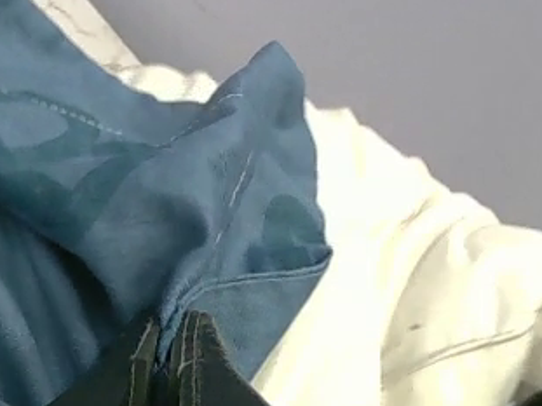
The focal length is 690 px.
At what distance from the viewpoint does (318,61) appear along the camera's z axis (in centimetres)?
69.4

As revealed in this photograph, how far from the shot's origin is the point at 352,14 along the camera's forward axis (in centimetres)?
66.3

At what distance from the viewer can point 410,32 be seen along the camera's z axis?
0.648 meters

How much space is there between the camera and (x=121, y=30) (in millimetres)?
769

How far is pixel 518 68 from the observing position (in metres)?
0.624

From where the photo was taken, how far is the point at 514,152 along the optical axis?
0.651m

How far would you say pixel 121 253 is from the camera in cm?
16.2

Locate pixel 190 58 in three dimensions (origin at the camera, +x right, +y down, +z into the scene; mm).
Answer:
(-88, -157, 750)

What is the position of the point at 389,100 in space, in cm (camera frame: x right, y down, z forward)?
(11.3, -9.8, 67.9)

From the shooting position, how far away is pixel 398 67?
664 mm

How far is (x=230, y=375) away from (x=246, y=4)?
2.102 feet

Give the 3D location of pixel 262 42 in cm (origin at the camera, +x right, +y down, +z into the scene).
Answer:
(-1.0, -16.3, 70.9)

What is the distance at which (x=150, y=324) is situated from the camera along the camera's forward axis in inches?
5.09
